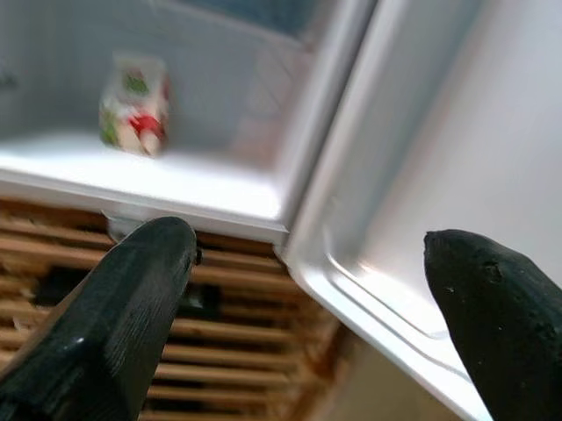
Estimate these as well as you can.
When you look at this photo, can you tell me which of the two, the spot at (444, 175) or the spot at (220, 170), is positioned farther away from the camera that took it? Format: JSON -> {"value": "spot at (220, 170)"}
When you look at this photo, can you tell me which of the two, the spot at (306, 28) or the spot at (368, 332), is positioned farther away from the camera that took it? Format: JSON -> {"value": "spot at (306, 28)"}
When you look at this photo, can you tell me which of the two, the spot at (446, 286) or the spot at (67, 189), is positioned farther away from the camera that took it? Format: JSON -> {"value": "spot at (67, 189)"}
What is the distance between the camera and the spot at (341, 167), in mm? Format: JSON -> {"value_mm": 249}
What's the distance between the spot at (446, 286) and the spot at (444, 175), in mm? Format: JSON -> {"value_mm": 177}
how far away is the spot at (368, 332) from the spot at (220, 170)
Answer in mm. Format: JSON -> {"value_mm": 296}
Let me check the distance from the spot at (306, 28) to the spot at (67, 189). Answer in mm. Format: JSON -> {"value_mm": 341}
